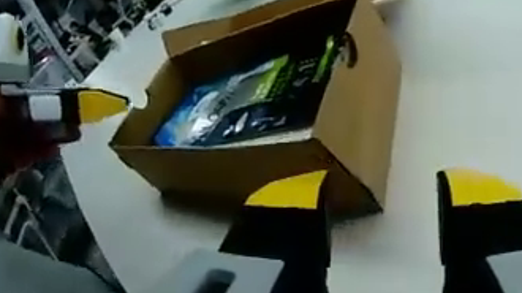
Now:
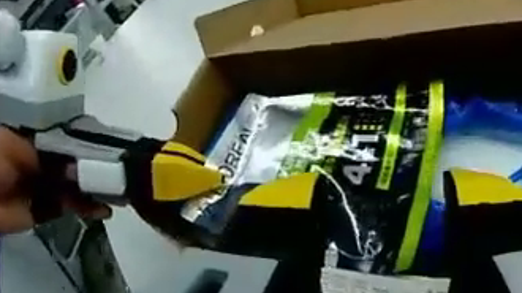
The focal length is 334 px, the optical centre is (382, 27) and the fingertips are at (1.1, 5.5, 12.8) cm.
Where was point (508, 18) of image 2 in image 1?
[324, 1]
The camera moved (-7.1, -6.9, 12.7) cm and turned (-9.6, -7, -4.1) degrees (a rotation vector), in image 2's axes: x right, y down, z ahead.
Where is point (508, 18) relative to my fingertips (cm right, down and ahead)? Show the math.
Match in image 1: (324, 1)
Lens distortion: small
Corrected for the turn = (324, 1) rotated by (9.6, 7, 4.1) degrees = (368, -59)
Disparity in x = 368 − 508 = -140 px
Pixels from centre = 368 − 382 = -14 px
Depth = (focal length × move right − pixels from centre × move ahead) / disparity = (334 × (-7.1) − (-14) × 12.7) / (-140) = (-2371.4 − (-177.8)) / (-140) = -2193.6 / (-140) = 15.7 cm
Right of the camera ≈ 6.2 cm
Down from the camera ≈ -0.4 cm
From the fingertips = (right, down, depth) − fingertips = (6.2, -0.4, 15.7) − (1.1, 5.5, 12.8) = (5.1, -5.9, 2.9) cm
Between the fingers? no
